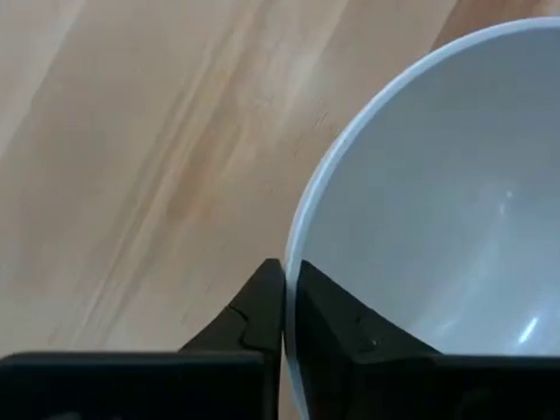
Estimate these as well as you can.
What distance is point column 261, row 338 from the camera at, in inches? approximately 2.5 in
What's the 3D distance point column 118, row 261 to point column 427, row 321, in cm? approximately 12.4 cm
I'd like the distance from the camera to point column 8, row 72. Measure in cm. approximately 13.6 cm
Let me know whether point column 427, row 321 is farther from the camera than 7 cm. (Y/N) Y
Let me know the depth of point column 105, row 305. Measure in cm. approximately 15.2 cm
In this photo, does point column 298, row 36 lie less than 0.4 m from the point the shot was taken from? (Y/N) Y
